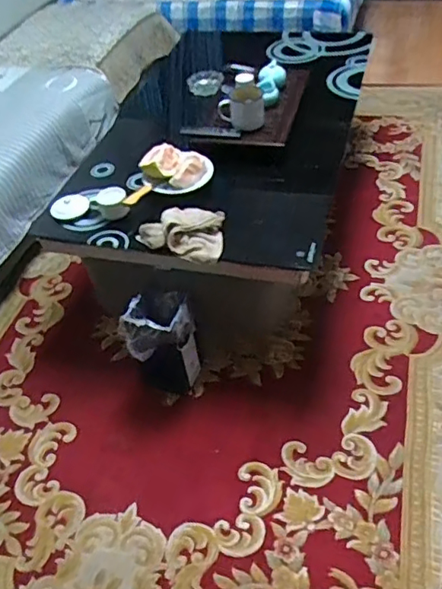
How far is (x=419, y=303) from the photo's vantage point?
1.73 metres

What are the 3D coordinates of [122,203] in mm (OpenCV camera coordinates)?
(-251, -230, 1394)

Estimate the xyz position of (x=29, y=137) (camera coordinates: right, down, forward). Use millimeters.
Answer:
(-620, -508, 1784)

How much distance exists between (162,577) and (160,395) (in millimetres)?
459

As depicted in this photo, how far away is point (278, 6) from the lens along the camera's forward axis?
204.0 centimetres

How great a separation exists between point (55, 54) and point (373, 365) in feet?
5.20

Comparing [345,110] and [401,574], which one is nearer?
[401,574]

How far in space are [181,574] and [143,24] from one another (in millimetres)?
1920

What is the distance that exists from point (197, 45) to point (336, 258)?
1318mm

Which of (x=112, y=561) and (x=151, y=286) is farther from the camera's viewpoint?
(x=151, y=286)

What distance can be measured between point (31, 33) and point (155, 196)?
1.23 m

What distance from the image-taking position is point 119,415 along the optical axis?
1494 mm

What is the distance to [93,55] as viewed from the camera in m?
2.06

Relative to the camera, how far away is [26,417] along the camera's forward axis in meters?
1.54

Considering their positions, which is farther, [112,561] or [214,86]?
[214,86]

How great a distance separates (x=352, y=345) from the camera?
1.65 meters

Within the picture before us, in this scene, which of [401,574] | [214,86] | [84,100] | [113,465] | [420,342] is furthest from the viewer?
[84,100]

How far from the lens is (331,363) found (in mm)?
1615

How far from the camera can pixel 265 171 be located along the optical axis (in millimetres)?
1605

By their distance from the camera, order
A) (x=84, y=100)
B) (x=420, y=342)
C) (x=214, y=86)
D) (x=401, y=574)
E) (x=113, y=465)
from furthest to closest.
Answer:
(x=84, y=100), (x=214, y=86), (x=420, y=342), (x=113, y=465), (x=401, y=574)

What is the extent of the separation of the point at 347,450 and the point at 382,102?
167.6cm

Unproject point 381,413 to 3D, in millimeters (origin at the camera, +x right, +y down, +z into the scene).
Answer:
(437, 325, 1477)

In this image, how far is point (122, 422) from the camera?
58.12 inches
